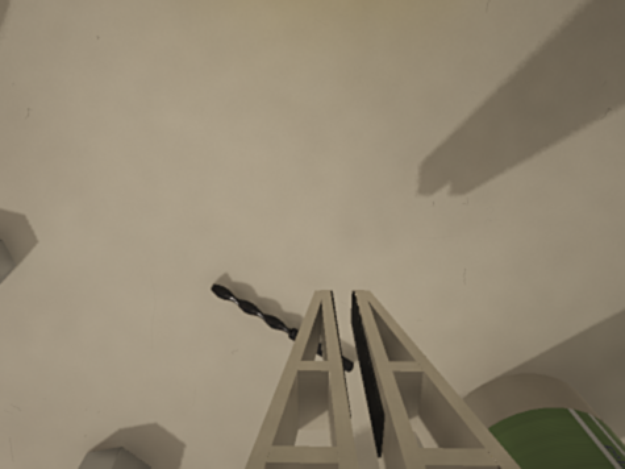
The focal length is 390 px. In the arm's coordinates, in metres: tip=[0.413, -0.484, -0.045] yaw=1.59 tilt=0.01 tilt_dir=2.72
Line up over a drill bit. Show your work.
Drill bit: pixel (267, 319)
Spot straight below the gripper: (333, 260)
Error right in the picture ≈ -0.021 m
Error up in the picture ≈ -0.020 m
Picture right, in the arm's axes = (cos(yaw), sin(yaw)) = (cos(1.59), sin(1.59)) = (-0.019, 1.000)
Picture up, in the arm's axes = (-sin(yaw), cos(yaw)) = (-1.000, -0.019)
Move = error right * picture right + error up * picture up = -0.021 * (-0.019, 1.000) + (-0.020) * (-1.000, -0.019) = (0.020, -0.021) m
Target = tip + move = (0.413, -0.484) + (0.020, -0.021) = (0.433, -0.505) m
Length of the move = sqrt(0.020^2 + (-0.021)^2) = 0.029 m
Lined up before the move (within 0.02 m)? 0.029 >= 0.02, so no
